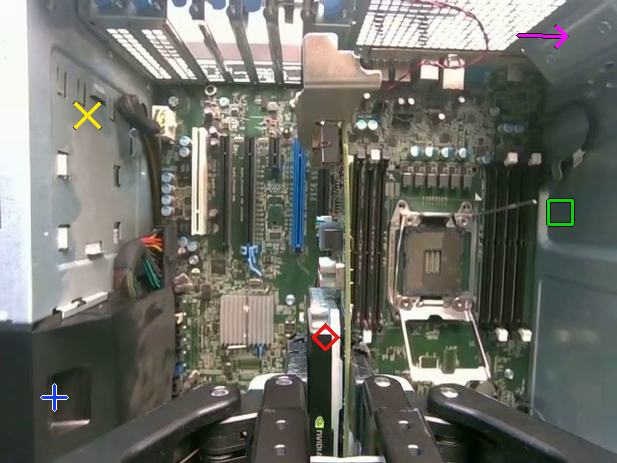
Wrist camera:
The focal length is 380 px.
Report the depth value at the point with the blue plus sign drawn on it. 0.189 m
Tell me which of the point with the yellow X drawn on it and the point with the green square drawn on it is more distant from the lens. the point with the green square drawn on it
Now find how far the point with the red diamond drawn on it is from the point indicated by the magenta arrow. 0.248 m
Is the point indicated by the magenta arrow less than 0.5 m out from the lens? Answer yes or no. yes
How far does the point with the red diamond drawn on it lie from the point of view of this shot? 0.124 m
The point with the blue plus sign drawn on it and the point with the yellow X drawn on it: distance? 0.156 m
